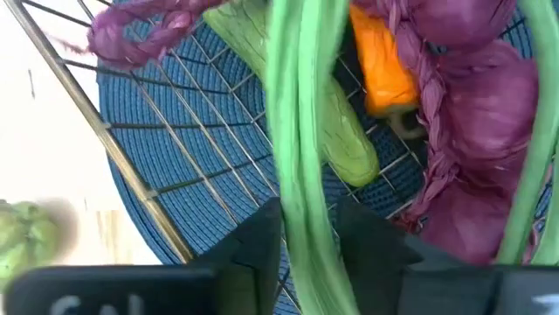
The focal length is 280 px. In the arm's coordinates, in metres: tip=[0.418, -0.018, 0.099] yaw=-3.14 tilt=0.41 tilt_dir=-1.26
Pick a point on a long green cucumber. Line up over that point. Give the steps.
Long green cucumber: at (236, 18)
Where the gripper would land: (308, 209)
Offset right in the image ≈ -0.047 m
Offset up in the image ≈ 0.111 m
Image right, in the arm's axes = (cos(yaw), sin(yaw)) = (cos(-3.14), sin(-3.14)) = (-1.000, -0.002)
Image up, in the arm's axes = (-sin(yaw), cos(yaw)) = (0.002, -1.000)
Move = offset right × image right + offset up × image up = -0.047 × (-1.000, -0.002) + 0.111 × (0.002, -1.000) = (0.047, -0.111) m
Target = tip + move = (0.418, -0.018) + (0.047, -0.111) = (0.465, -0.129) m
Length of the move = √(0.047² + (-0.111)²) = 0.121 m
Lined up to begin with (within 0.02 m)? 0.121 ≥ 0.02, so no
